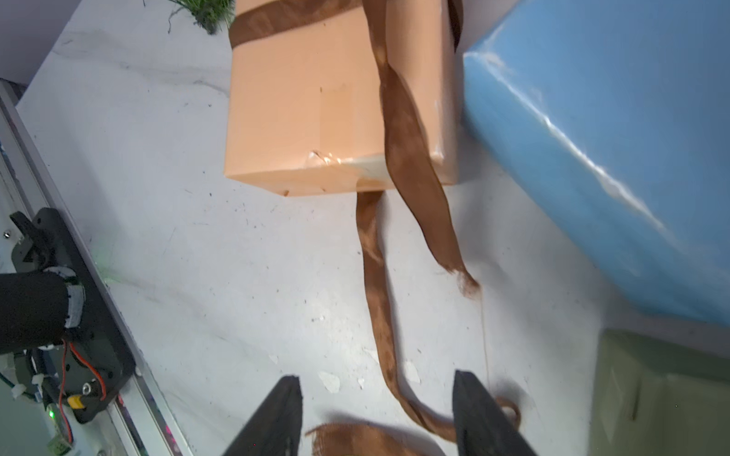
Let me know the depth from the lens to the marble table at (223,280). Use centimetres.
25.3 cm
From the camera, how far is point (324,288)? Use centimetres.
22.2 cm
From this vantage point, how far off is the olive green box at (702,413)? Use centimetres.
10.1 cm
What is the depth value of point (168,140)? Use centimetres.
28.7 cm
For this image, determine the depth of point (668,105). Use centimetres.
9.8 cm
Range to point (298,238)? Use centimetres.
23.2 cm
